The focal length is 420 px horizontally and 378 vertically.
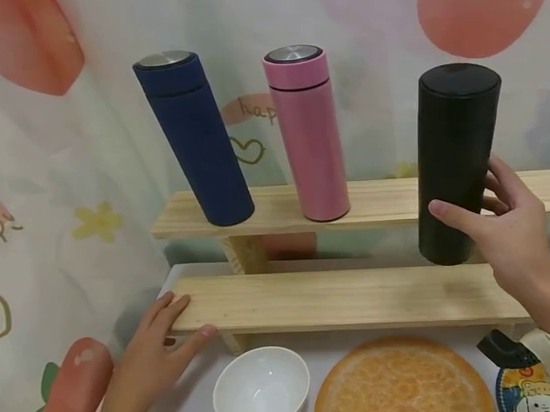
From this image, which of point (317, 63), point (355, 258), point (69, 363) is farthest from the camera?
point (355, 258)

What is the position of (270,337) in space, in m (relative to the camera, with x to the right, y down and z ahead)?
(-0.007, 0.210, 0.608)

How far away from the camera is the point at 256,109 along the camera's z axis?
1.910 feet

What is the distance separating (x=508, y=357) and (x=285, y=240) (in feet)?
1.499

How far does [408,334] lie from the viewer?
0.552 meters

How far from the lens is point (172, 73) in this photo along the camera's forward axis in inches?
18.51

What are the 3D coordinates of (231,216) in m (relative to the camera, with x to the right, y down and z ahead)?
(-0.054, 0.015, 0.571)

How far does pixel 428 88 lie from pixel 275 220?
0.300m

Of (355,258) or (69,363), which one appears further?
(355,258)

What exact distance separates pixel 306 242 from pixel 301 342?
0.200m

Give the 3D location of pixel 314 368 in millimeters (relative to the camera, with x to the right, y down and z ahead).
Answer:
(52, 241, 551)

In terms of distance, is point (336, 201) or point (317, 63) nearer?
point (317, 63)

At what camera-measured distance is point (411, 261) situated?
0.689m

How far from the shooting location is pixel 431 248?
17.26 inches

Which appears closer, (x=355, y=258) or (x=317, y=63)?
(x=317, y=63)

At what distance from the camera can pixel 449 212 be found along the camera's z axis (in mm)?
362

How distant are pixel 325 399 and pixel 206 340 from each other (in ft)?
0.558

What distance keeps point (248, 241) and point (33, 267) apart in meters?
0.261

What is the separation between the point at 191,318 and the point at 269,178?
0.249 metres

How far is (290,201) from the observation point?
0.585 metres

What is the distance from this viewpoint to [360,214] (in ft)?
1.730

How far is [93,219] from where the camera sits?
2.133 feet

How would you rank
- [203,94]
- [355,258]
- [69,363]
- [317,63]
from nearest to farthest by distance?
[317,63] < [203,94] < [69,363] < [355,258]
